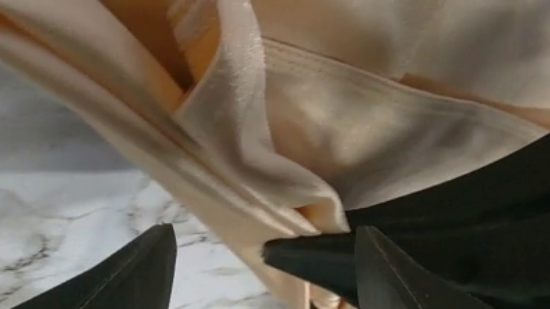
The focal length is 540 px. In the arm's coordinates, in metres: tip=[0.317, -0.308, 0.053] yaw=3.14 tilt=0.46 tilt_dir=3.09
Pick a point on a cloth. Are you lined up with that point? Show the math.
Cloth: at (315, 25)
Where the gripper would land: (244, 204)
Gap right in the image ≈ 0.032 m
Gap up in the image ≈ 0.038 m
Image right, in the arm's axes = (cos(yaw), sin(yaw)) = (cos(3.14), sin(3.14)) = (-1.000, 0.002)
Image up, in the arm's axes = (-sin(yaw), cos(yaw)) = (-0.002, -1.000)
Move = gap right * image right + gap up * image up = 0.032 * (-1.000, 0.002) + 0.038 * (-0.002, -1.000) = (-0.032, -0.038) m
Goal = tip + move = (0.317, -0.308) + (-0.032, -0.038) = (0.285, -0.346) m
Length of the move = sqrt((-0.032)^2 + (-0.038)^2) = 0.050 m
Lined up (within 0.02 m)? 0.050 >= 0.02, so no
